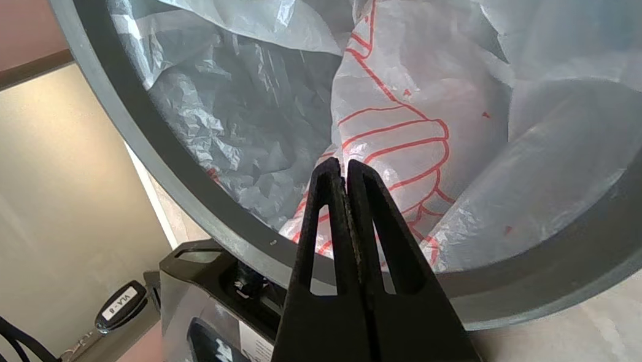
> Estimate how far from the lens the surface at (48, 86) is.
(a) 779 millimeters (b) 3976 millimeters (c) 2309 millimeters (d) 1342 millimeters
a
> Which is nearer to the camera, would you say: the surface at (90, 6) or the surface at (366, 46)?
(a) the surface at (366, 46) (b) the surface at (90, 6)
b
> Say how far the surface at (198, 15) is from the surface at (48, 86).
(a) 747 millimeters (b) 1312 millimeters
a
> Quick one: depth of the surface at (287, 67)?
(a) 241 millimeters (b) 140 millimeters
a
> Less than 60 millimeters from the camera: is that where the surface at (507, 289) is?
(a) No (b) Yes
a
